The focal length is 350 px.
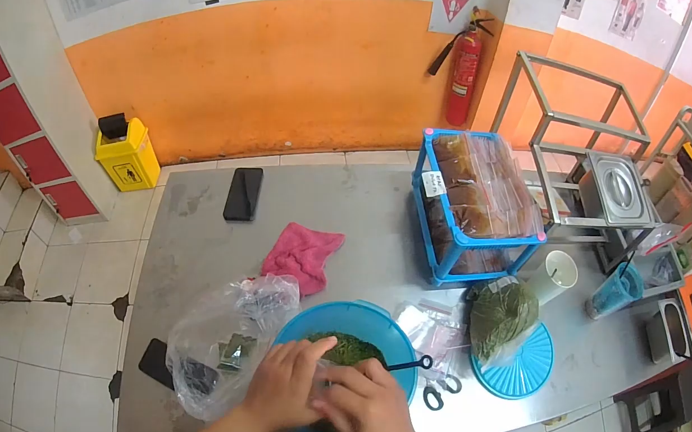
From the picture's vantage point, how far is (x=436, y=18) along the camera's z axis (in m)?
1.408

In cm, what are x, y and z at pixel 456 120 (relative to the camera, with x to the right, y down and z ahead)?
(62.9, -54.0, 182.9)

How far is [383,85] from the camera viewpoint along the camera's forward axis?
1719mm

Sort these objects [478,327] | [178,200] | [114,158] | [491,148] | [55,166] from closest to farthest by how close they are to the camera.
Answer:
[478,327] < [491,148] < [178,200] < [55,166] < [114,158]

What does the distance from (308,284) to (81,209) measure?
1714 mm

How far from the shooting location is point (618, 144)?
7.759 ft

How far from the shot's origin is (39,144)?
116.8 cm

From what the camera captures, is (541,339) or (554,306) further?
(554,306)

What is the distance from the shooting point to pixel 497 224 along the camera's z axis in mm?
593

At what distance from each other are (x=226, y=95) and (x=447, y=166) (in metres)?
1.365

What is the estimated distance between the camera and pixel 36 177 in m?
1.321

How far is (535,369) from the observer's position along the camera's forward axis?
59.2 centimetres

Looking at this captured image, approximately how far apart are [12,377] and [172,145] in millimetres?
1715

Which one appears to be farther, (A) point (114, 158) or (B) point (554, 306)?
(A) point (114, 158)

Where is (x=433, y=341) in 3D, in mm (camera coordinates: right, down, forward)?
(175, 242, 629)

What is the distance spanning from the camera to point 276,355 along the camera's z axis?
0.353 metres

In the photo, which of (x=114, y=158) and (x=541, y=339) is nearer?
(x=541, y=339)

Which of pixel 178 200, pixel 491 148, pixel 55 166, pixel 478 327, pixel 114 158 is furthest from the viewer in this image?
pixel 114 158

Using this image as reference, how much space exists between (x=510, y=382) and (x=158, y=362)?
0.714 m

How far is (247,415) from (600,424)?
70.52 inches

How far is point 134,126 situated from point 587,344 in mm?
2159

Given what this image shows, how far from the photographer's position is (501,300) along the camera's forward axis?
0.607 meters

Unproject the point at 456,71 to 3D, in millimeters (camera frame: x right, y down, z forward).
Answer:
(574, -741, 1594)
